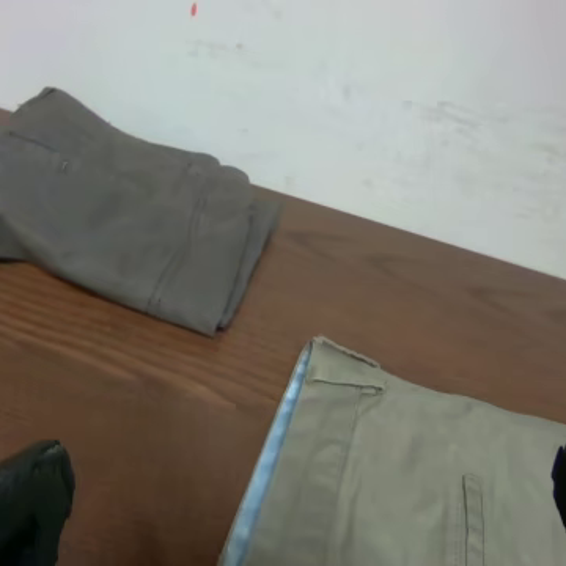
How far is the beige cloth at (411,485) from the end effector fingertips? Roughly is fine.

9 inches

